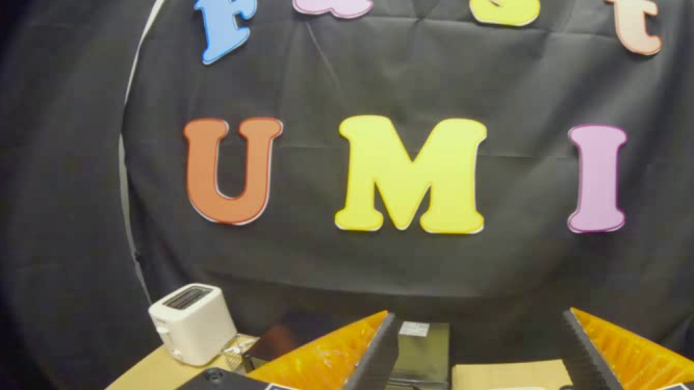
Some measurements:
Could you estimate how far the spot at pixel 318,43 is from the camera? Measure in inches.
31.8 in
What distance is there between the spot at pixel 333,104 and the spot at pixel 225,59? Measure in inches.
16.1 in
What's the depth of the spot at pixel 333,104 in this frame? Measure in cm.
81.3 cm
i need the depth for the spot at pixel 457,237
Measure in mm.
748 mm
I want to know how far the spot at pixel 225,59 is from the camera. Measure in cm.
87.6 cm
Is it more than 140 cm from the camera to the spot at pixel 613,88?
No
